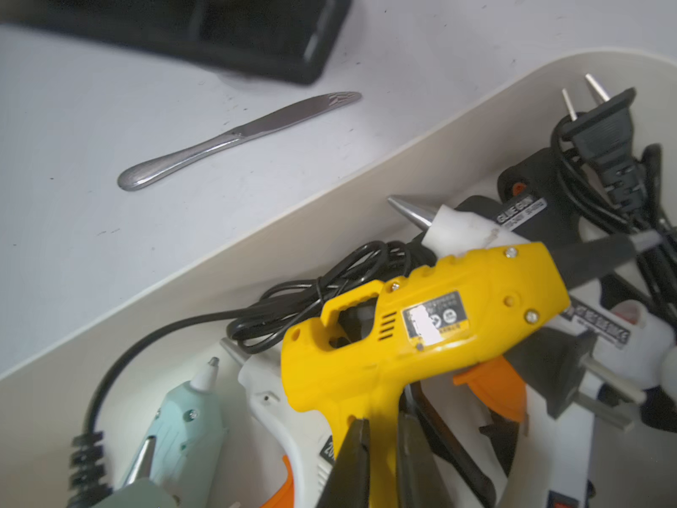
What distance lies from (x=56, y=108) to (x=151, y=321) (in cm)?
24.7

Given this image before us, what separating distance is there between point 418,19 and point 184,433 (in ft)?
1.020

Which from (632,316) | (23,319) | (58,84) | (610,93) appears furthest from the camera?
(58,84)

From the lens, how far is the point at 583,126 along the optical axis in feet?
0.396

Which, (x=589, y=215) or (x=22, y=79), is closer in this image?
(x=589, y=215)

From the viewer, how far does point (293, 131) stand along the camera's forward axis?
0.217m

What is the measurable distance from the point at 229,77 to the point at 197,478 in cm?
26.1

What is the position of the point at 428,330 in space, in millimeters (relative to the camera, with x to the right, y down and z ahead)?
(27, 21, 82)

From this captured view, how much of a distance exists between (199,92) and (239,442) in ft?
0.803

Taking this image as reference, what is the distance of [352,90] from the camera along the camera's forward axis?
0.720 ft

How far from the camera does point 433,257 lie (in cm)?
13.0

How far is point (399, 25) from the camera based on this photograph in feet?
0.763

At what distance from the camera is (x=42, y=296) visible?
0.209 metres

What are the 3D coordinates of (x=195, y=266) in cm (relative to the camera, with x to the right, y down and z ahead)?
(-6.2, 0.6, 12.9)

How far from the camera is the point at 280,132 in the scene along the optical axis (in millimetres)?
219

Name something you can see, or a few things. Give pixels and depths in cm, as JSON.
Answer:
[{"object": "yellow glue gun", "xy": [444, 317], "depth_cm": 8.6}]

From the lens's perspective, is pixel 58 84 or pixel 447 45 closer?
pixel 447 45

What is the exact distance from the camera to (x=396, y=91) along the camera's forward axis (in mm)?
214
